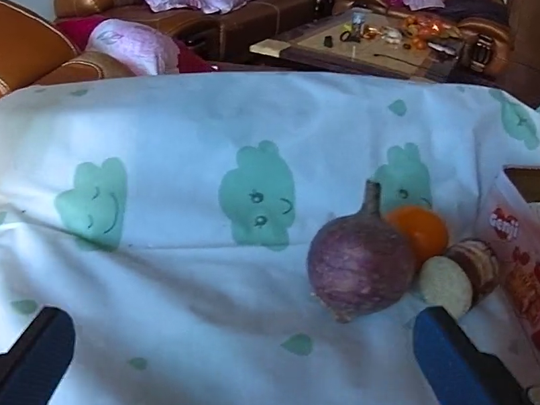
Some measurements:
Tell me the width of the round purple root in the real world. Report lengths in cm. 4.7 cm.
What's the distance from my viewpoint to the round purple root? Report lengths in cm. 16.8 cm.
